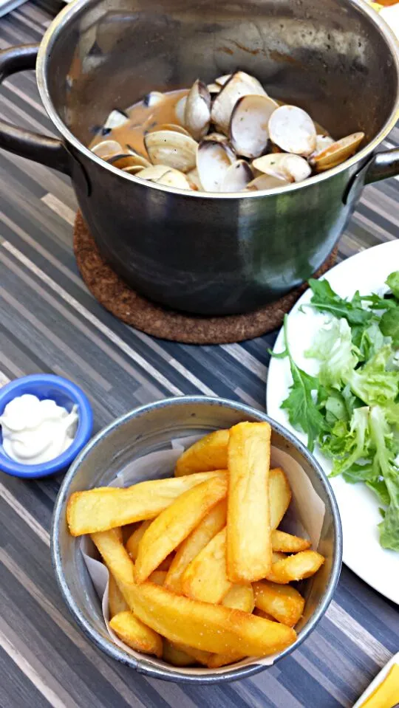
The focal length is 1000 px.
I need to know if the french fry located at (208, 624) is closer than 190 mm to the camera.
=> no
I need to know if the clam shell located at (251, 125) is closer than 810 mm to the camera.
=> yes
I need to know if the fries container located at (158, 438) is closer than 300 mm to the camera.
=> no
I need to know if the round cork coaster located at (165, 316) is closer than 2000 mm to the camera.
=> yes
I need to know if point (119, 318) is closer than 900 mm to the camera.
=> yes
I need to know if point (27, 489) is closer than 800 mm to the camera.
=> yes
